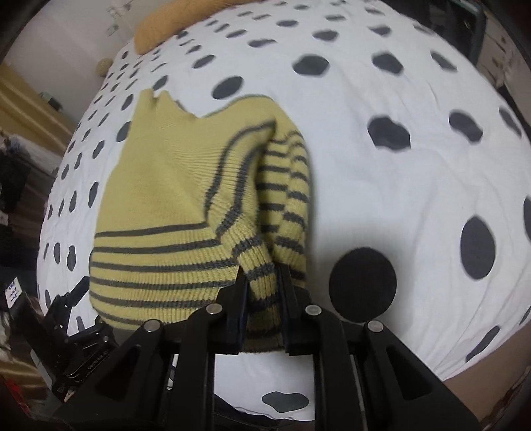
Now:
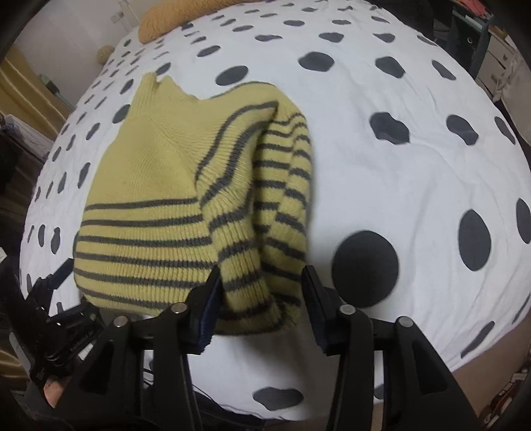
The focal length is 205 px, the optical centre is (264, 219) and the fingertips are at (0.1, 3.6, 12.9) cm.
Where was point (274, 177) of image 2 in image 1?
[273, 200]
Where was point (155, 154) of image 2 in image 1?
[158, 179]
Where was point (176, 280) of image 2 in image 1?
[183, 301]
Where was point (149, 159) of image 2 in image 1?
[153, 183]
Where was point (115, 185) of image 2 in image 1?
[122, 212]
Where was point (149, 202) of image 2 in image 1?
[156, 229]
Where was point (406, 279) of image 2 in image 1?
[405, 292]
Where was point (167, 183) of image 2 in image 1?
[171, 209]
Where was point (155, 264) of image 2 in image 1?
[164, 287]
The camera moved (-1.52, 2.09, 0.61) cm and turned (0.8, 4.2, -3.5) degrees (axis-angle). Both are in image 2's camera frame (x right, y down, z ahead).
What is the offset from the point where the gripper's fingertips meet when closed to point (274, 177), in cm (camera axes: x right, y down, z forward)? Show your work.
In image 1: (273, 200)
Lens distortion: small
Corrected for the turn = (273, 200) rotated by (-0.8, -4.2, 3.5) degrees = (259, 203)
Shift in y = 203 - 177 = 26 px
Pixels from centre = 203 - 219 = -16 px
Depth = (focal length × move down - pixels from centre × move ahead) / shift = (205 × 2.09 - (-16) × 0.61) / 26 = (428.45 - (-9.76)) / 26 = 438.21 / 26 = 16.9 cm
Right of the camera = (x - centre x) × depth / focal length = (274 - 264) × 16.9 / 205 = 0.8 cm
Down from the camera = (y - centre y) × depth / focal length = (177 - 219) × 16.9 / 205 = -3.5 cm
From the fingertips = (right, down, depth) - fingertips = (0.8, -3.5, 16.9) - (0.1, 3.6, 12.9) = (0.7, -7.1, 4.0) cm
Between the fingers? no
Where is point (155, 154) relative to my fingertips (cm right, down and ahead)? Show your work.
In image 1: (158, 179)
Lens distortion: too large to triangulate
Estimated depth ≈ 16.7 cm
Right of the camera ≈ -10.4 cm
Down from the camera ≈ -6.1 cm
From the fingertips = (right, down, depth) - fingertips = (-10.4, -6.1, 16.7) - (0.1, 3.6, 12.9) = (-10.5, -9.7, 3.8) cm
Between the fingers? no
